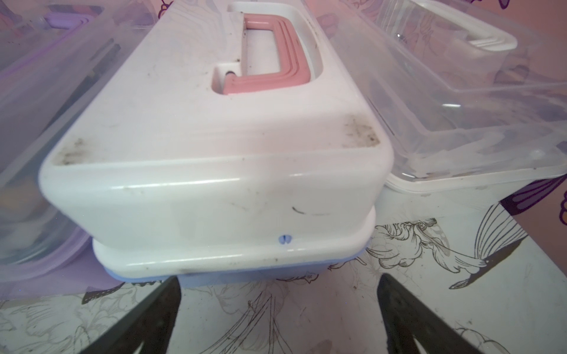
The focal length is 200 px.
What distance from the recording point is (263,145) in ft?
0.260

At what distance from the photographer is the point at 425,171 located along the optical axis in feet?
0.436

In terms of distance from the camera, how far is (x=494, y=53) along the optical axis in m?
0.147

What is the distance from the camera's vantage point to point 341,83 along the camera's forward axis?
0.106 metres

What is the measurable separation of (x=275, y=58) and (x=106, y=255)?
142 mm

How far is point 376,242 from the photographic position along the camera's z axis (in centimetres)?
18.6

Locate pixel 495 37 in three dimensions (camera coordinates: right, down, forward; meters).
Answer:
(0.163, -0.095, 0.149)

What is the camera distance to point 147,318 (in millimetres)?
73

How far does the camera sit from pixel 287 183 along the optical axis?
73mm

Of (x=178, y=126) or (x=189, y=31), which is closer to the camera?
(x=178, y=126)

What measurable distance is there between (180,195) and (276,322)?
0.417ft

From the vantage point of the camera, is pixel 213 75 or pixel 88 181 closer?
pixel 88 181

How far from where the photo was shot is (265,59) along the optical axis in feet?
0.443

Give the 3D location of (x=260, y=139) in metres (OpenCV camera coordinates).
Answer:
(-0.007, -0.013, 0.081)

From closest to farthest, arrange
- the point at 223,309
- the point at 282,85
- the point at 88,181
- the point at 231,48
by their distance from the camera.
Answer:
1. the point at 88,181
2. the point at 282,85
3. the point at 231,48
4. the point at 223,309

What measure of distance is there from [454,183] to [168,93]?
18.7cm

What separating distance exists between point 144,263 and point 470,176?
0.206m
